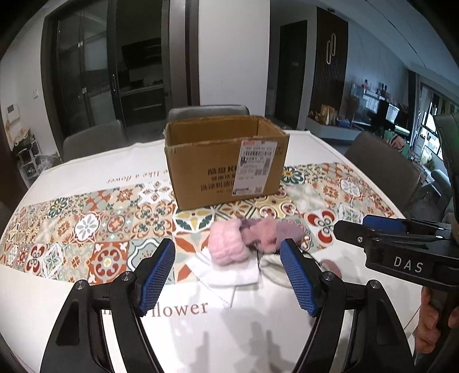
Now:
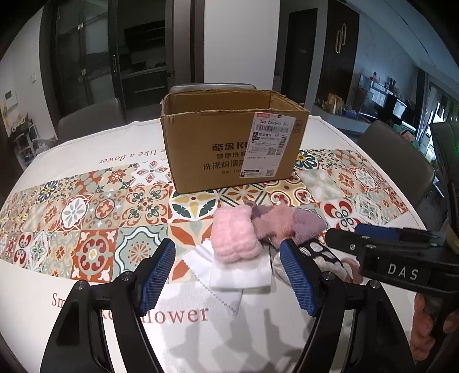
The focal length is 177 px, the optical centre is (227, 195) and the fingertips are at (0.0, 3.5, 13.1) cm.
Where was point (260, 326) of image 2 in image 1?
[251, 316]
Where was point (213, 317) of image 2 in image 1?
[211, 310]
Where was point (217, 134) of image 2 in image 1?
[211, 161]
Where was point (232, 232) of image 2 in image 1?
[224, 240]
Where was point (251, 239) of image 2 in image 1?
[239, 245]
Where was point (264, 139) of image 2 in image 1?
[251, 162]
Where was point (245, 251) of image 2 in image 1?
[235, 254]
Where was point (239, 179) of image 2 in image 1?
[232, 196]
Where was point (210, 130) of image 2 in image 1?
[205, 158]
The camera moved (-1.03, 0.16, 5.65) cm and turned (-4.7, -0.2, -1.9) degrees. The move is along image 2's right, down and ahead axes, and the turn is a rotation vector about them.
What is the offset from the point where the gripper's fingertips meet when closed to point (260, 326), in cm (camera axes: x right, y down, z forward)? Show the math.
In image 1: (251, 316)
Lens distortion: too large to triangulate
Estimated depth ≈ 16.6 cm
Right of the camera ≈ 4.0 cm
Down from the camera ≈ 15.7 cm
From the fingertips = (right, down, depth) - fingertips = (4.0, 15.7, 16.6) - (0.0, 3.5, 13.1) = (4.0, 12.2, 3.5) cm
Between the fingers? no
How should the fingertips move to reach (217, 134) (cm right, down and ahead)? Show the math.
In image 1: (211, 161)
Lens distortion: too large to triangulate
Estimated depth ≈ 24.3 cm
Right of the camera ≈ -1.4 cm
Down from the camera ≈ -8.6 cm
From the fingertips = (right, down, depth) - fingertips = (-1.4, -8.6, 24.3) - (0.0, 3.5, 13.1) = (-1.4, -12.1, 11.2) cm
Between the fingers? no
